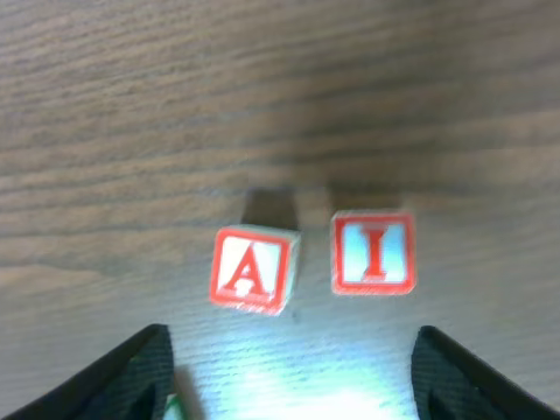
Query: Find: distance between gripper tips and the block seen at (372, 235). Report lengths in cm. Format: JSON
Result: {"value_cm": 6.2}
